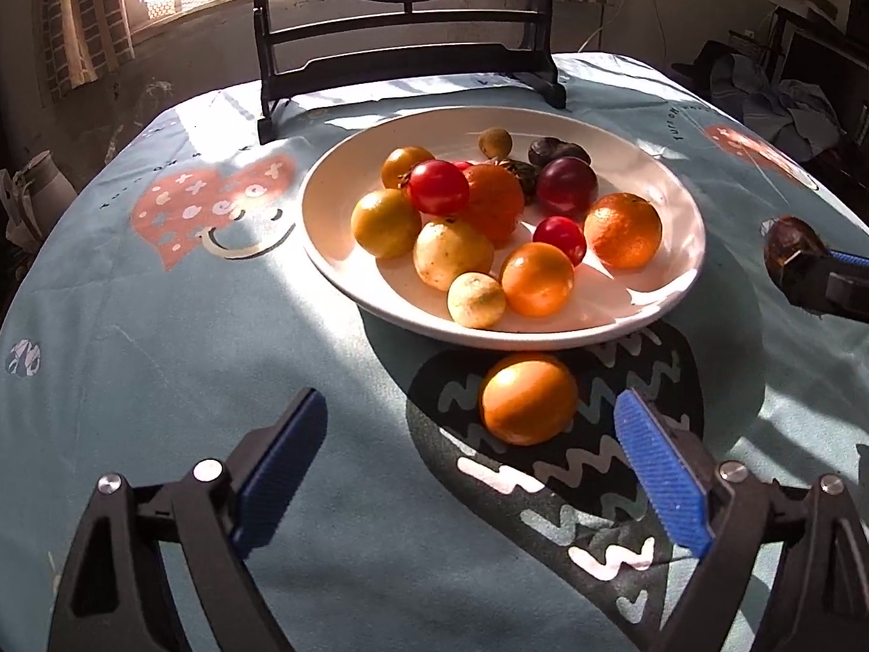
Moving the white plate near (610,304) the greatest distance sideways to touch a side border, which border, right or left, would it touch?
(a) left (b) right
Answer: (a)
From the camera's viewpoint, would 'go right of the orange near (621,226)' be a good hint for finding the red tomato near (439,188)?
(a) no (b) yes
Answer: (a)
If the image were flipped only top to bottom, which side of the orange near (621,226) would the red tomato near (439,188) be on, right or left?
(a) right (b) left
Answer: (b)
